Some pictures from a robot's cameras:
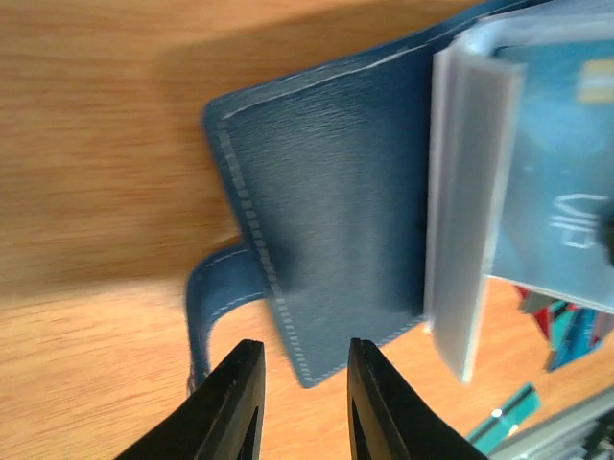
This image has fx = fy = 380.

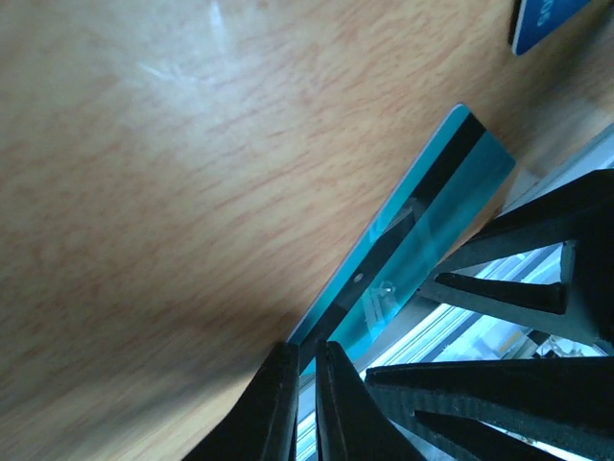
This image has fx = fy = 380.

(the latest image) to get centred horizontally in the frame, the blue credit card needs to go left.
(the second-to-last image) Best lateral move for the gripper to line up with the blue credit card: right.
